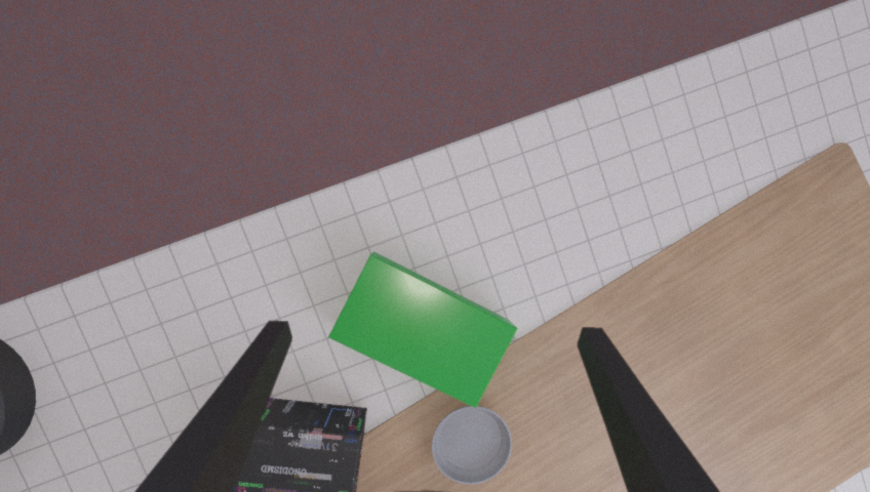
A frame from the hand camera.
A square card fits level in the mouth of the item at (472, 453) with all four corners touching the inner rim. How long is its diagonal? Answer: Around 5.2 cm
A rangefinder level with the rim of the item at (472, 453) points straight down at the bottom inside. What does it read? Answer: Around 0.7 cm
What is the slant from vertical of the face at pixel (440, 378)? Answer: Around 90°
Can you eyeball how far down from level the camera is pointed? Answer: Around 85°
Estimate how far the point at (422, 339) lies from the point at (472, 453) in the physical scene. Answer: Around 9.6 cm
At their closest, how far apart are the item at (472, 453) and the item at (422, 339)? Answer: Around 0.5 cm
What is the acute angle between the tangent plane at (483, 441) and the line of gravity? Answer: Around 90°
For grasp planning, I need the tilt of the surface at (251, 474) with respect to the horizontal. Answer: Around 0°
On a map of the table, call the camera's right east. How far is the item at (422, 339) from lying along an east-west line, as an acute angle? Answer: Around 27°
